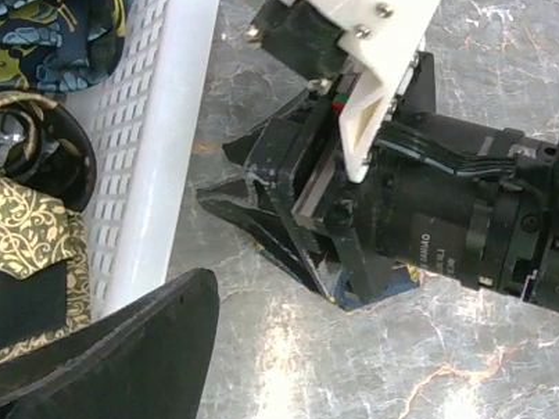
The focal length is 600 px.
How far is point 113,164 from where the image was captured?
263 mm

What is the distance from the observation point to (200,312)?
0.460 feet

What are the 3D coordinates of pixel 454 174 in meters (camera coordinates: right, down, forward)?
(0.057, -0.011, 0.188)

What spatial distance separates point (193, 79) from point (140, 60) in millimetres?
33

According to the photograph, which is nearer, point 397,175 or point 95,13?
point 397,175

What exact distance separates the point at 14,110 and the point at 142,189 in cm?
8.6

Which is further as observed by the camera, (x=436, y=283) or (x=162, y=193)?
(x=436, y=283)

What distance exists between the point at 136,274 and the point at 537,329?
0.298m

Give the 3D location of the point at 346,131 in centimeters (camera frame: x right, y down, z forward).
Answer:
(2.0, -2.2, 17.2)

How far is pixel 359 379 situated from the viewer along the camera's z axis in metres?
0.364

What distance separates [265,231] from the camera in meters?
0.258

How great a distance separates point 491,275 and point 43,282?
0.168 meters

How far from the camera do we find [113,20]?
271 millimetres

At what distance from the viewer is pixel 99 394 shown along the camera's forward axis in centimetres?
9.6

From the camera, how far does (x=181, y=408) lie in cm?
12.8

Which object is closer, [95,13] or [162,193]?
[162,193]

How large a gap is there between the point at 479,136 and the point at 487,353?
0.796ft

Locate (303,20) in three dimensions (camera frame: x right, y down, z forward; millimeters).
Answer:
(6, -44, 141)

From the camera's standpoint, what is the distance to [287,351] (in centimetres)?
35.2

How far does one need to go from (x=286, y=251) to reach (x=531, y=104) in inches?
9.74

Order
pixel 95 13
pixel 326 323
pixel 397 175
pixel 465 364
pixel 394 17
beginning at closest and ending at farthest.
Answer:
pixel 394 17 < pixel 397 175 < pixel 95 13 < pixel 326 323 < pixel 465 364

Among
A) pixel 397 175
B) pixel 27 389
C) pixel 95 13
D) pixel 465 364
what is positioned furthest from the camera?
pixel 465 364

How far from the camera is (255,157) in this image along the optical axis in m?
0.184
